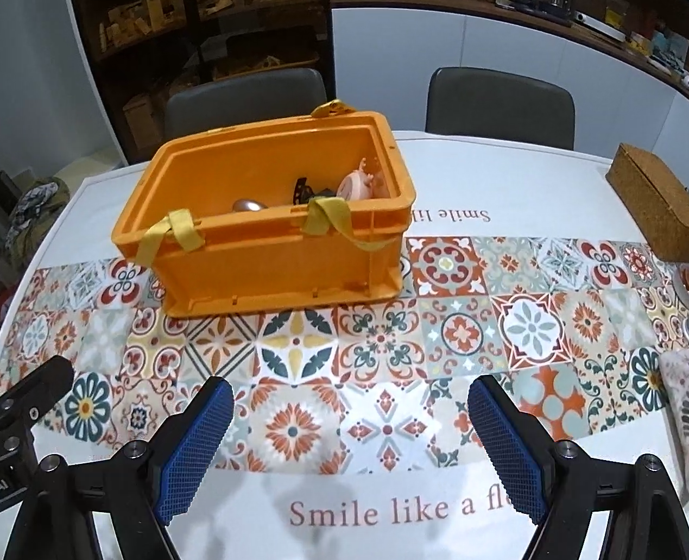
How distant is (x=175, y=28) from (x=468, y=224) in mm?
1065

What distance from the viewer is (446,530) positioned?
0.23 meters

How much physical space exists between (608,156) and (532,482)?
65.86 inches

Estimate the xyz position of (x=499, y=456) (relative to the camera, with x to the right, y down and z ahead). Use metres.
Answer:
(0.047, 0.054, 0.084)

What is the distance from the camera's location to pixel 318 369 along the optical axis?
34.2cm

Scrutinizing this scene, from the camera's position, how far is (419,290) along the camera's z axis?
15.65 inches

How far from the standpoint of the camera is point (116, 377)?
335mm

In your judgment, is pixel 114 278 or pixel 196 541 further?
pixel 114 278

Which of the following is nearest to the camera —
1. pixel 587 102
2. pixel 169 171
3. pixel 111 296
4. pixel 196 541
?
pixel 196 541

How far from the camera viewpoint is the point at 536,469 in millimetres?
64

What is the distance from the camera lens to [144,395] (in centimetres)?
32.3

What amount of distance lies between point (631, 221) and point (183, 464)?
29.71 inches

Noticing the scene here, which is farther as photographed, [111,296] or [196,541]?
[111,296]

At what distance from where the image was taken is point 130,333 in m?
0.37

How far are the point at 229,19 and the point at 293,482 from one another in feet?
5.50

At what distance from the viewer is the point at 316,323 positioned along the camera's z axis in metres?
0.38

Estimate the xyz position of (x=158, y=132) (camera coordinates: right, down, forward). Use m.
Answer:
(-0.743, -0.593, 1.100)

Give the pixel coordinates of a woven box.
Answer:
(661, 213)
